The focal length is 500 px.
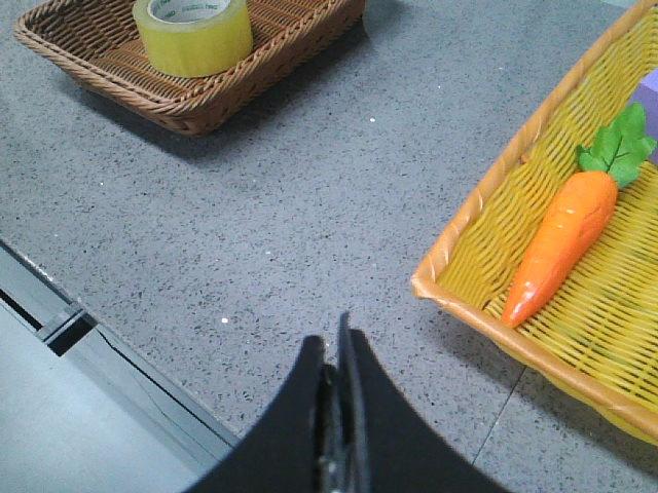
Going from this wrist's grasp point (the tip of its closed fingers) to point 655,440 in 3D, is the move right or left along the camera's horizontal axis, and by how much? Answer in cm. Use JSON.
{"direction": "right", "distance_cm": 15.1}

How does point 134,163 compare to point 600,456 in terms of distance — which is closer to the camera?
point 600,456

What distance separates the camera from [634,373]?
30.5 cm

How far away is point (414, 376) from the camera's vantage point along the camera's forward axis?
1.038ft

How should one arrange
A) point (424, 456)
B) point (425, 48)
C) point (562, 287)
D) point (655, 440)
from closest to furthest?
point (424, 456) < point (655, 440) < point (562, 287) < point (425, 48)

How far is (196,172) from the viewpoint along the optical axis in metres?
0.441

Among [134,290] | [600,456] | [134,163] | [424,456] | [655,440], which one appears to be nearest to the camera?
[424,456]

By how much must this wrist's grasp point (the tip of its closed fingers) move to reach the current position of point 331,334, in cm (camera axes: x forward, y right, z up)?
(22.0, 0.1, -3.4)

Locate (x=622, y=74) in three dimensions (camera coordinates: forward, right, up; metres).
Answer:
(0.432, 0.251, 0.135)

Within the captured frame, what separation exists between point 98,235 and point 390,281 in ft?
0.755

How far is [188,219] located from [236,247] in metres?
0.052

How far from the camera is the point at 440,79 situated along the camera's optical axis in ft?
1.694

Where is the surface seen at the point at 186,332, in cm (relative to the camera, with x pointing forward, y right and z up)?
(34.2, -9.4, -6.6)

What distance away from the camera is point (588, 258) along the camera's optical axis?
0.357 metres

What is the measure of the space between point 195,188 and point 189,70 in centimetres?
14.1

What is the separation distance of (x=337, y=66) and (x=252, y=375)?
34.9 cm

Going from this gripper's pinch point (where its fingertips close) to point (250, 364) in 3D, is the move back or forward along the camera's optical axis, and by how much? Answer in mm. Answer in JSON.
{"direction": "forward", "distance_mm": 209}

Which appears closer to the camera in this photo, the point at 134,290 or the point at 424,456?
the point at 424,456

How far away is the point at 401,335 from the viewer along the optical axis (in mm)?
335

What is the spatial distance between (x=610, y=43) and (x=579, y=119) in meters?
0.071

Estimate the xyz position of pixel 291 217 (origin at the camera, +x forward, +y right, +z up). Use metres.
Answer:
(0.404, -0.027, 0.014)

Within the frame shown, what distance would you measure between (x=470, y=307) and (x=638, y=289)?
15.5 centimetres

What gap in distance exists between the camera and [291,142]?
46.2 cm

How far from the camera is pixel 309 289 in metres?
0.360

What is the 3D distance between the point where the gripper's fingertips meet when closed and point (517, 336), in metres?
0.169

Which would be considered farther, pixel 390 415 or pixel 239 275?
pixel 239 275

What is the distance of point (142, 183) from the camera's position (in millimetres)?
435
